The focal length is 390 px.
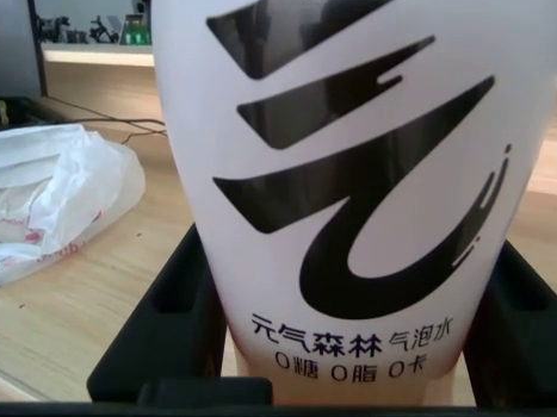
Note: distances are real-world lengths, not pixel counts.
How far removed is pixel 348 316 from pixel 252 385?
0.067 ft

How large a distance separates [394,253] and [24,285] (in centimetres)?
44.6

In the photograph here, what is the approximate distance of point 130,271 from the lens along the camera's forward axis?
41.7 centimetres

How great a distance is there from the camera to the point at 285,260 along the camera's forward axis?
0.07 meters

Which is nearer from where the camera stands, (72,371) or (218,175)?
(218,175)

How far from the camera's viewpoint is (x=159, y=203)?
559 mm

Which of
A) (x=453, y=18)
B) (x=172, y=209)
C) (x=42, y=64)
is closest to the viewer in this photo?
(x=453, y=18)

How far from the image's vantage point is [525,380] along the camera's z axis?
2.51 inches

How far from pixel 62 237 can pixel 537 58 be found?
1.435ft

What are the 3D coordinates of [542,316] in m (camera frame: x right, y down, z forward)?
(0.052, 0.021, 0.072)

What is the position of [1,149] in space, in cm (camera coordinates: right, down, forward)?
(-39.5, -8.5, 58.2)

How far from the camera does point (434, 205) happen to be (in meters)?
0.06

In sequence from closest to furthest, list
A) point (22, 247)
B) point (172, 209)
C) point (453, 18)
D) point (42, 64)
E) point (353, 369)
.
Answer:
point (453, 18) < point (353, 369) < point (22, 247) < point (172, 209) < point (42, 64)

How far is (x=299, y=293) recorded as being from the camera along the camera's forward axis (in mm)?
69

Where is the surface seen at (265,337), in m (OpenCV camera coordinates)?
(-0.003, 0.026, 0.079)

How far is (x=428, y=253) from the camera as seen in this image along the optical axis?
0.205 feet

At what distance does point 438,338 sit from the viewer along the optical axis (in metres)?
0.07

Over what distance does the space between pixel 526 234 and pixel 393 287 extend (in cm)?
45.9

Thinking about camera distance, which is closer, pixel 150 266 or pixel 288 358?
pixel 288 358

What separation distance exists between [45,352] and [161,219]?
0.21 m

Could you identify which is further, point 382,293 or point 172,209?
point 172,209

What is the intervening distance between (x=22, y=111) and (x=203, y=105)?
3.501 feet

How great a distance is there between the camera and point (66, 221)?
1.355 ft
